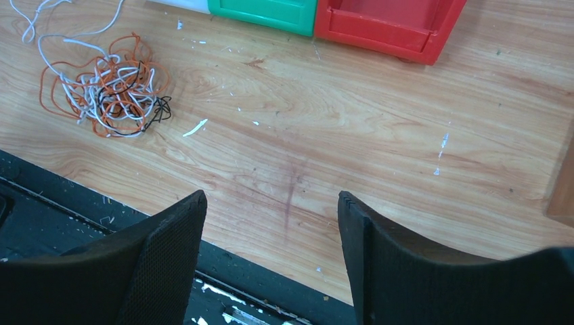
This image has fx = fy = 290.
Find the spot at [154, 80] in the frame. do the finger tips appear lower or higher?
lower
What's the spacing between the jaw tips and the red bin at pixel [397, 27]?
roughly 211 millimetres
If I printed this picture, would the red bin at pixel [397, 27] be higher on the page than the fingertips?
yes
